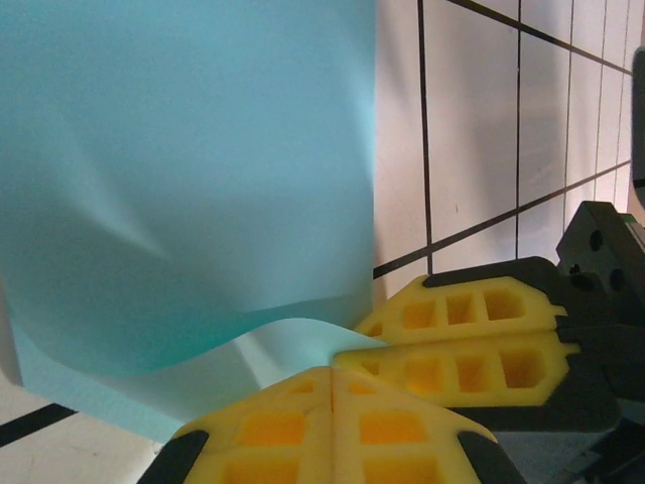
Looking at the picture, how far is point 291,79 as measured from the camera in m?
0.106

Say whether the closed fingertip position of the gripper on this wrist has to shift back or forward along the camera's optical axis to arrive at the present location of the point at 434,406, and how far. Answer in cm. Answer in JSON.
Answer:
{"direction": "back", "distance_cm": 2.1}

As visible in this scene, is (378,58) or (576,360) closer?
(576,360)

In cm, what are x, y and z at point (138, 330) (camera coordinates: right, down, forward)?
(-3.8, 1.8, 8.4)

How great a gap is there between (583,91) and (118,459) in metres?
0.376

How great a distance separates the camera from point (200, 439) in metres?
0.063

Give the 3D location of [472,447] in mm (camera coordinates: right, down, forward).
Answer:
(23, 31, 60)

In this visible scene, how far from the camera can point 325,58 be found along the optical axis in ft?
0.374

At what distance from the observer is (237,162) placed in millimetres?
97

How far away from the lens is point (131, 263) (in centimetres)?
8.2

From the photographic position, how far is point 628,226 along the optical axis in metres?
0.124

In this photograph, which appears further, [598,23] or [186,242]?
[598,23]

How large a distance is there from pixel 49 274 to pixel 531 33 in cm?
26.0

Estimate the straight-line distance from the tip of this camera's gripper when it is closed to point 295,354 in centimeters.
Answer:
2.1

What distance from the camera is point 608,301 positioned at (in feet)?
0.346

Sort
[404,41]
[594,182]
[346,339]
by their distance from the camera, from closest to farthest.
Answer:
[346,339], [404,41], [594,182]

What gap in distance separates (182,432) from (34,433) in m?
0.031

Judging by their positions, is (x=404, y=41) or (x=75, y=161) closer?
(x=75, y=161)

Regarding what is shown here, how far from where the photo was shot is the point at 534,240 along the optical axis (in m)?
0.261

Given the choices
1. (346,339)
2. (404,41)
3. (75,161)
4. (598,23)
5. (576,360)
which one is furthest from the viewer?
(598,23)

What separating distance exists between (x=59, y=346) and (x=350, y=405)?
0.055 meters

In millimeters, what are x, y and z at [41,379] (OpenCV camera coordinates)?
(-51, 25, 72)

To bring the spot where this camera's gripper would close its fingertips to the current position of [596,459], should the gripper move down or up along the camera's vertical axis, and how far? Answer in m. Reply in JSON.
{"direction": "down", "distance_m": 0.018}

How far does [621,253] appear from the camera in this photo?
114 mm

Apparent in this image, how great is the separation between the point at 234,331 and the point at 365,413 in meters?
0.043

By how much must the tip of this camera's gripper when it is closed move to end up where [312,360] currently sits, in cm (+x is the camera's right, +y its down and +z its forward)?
(-0.4, 0.0, 2.2)
